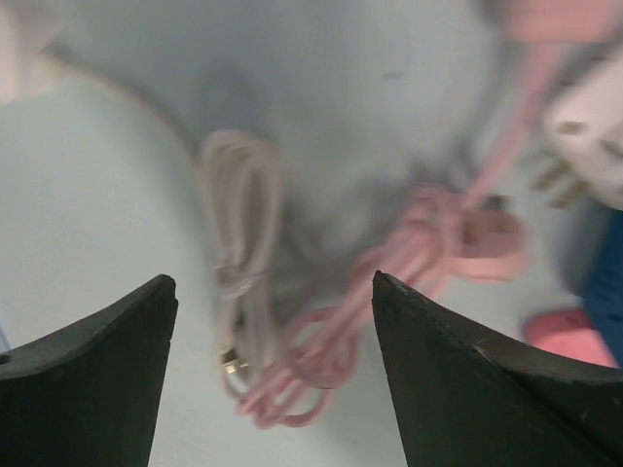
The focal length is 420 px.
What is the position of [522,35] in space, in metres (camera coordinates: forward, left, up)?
(0.180, -0.086, 0.082)

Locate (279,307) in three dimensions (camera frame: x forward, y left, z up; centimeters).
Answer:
(27.9, 2.2, -5.0)

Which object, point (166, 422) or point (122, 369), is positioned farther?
point (166, 422)

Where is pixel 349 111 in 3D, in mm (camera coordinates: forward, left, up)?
(209, -18, 60)

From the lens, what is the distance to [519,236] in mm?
195

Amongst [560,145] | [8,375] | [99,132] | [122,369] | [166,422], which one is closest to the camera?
[8,375]

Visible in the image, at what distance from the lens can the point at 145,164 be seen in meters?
0.243

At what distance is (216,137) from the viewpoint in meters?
0.227

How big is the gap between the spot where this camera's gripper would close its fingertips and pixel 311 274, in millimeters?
114

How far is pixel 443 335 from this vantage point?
93 mm

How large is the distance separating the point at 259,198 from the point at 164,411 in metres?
0.248

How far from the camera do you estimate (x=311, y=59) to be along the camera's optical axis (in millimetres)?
200

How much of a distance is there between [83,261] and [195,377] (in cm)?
12.8

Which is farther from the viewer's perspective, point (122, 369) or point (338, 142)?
point (338, 142)

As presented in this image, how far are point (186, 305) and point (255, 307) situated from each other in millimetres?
74

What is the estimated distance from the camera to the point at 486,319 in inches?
10.04

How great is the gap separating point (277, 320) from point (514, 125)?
17.0cm

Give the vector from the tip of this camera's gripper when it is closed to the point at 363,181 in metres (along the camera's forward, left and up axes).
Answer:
(0.077, -0.041, 0.045)

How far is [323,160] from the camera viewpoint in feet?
0.734

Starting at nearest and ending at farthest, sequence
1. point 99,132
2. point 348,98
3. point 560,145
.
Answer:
point 560,145
point 348,98
point 99,132

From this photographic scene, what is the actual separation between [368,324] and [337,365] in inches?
1.71

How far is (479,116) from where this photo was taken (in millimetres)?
200

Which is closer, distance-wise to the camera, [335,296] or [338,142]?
[338,142]

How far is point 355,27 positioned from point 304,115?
0.046m

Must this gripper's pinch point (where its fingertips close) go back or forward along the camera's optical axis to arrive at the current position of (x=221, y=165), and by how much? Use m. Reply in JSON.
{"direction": "forward", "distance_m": 0.075}

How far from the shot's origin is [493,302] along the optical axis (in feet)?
0.814

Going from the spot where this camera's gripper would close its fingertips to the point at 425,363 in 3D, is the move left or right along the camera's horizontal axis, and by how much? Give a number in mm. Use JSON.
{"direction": "right", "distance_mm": 40}
